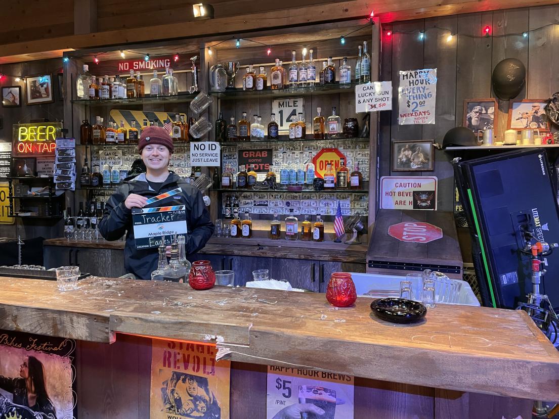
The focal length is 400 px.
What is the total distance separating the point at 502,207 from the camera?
2256mm

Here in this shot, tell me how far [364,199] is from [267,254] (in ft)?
3.15

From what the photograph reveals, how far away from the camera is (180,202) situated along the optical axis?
233cm

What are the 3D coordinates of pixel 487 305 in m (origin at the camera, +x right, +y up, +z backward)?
(1.21, -0.56, -2.31)

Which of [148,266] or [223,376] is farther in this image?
[148,266]

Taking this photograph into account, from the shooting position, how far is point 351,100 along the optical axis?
3.30m

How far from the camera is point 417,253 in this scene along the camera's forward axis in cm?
254

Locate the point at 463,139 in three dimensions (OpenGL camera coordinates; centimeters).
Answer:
(130, 50, -280)

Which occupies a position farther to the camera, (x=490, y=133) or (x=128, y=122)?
(x=128, y=122)

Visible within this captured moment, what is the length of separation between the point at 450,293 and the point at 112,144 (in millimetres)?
3159

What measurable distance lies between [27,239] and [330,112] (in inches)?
123

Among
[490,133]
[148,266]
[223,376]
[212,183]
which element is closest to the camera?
[223,376]

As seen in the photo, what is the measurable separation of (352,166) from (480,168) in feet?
3.99

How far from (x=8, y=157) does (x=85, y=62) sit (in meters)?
1.45

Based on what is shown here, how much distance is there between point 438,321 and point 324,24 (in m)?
2.55

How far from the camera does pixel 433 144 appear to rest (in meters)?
3.10

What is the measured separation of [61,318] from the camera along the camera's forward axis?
1.21 m

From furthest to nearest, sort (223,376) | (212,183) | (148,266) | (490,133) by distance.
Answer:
(212,183), (490,133), (148,266), (223,376)

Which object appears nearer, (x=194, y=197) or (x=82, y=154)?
(x=194, y=197)

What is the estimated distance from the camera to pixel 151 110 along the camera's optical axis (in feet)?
12.4

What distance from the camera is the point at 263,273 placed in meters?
1.75

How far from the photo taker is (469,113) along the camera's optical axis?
300cm

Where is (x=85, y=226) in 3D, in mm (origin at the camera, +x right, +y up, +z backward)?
(-1846, -163, -3766)
